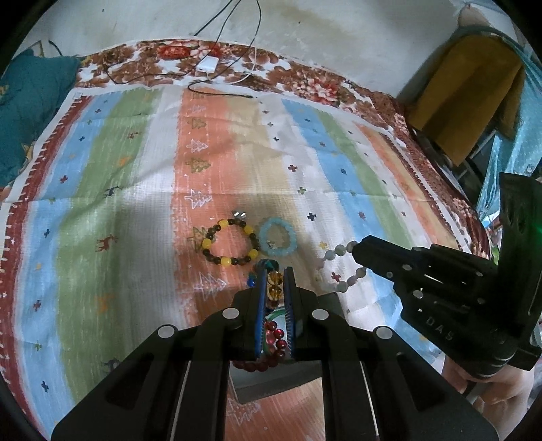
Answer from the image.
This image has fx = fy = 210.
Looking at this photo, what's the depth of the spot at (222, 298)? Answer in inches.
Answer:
9.5 in
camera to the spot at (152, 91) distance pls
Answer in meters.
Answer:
0.413 m
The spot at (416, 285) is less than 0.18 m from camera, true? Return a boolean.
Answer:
true
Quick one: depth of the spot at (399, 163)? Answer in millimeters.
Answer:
711 mm
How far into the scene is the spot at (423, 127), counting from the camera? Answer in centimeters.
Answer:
91.4 cm
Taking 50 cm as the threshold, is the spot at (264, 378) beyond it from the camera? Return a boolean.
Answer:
false
